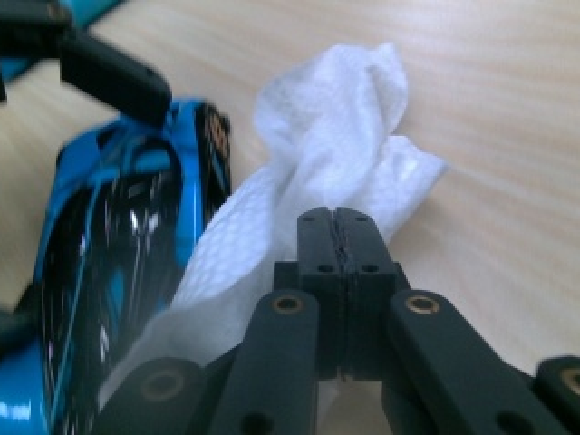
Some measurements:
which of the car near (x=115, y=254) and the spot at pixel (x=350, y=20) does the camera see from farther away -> the spot at pixel (x=350, y=20)
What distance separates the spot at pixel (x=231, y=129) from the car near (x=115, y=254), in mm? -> Close to 86 mm.
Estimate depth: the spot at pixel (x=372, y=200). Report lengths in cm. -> 10.5 cm or so.
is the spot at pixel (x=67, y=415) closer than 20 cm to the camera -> Yes.
